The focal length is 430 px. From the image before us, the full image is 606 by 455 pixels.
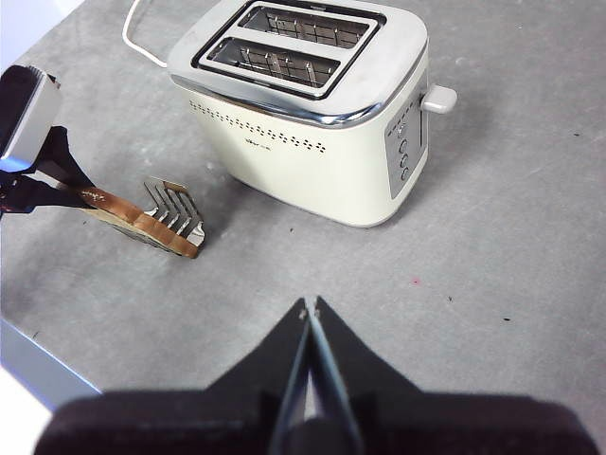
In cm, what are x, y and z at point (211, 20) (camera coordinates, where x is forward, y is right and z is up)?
(45.0, -10.4, 21.6)

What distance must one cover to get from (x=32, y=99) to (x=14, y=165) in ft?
0.167

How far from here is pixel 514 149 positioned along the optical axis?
19.59 inches

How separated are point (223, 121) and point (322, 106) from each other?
127mm

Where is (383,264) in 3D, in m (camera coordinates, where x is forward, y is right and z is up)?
(0.458, 0.078, -0.042)

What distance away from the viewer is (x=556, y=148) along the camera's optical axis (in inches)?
19.10

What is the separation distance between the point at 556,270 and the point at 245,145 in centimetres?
33.1

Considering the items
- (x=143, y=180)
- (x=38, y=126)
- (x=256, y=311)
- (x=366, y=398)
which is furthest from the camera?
(x=143, y=180)

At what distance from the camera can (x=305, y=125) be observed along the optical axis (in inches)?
13.92

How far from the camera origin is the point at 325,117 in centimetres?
34.2

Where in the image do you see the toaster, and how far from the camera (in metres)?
(303, 142), 0.376 metres

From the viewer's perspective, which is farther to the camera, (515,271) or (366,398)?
(515,271)

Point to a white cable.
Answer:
(125, 34)

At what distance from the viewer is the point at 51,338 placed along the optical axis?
499mm

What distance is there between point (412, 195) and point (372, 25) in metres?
0.192

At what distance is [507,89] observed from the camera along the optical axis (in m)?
0.546

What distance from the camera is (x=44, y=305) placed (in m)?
0.527

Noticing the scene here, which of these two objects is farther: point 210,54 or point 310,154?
point 210,54

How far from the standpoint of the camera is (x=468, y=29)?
2.040ft
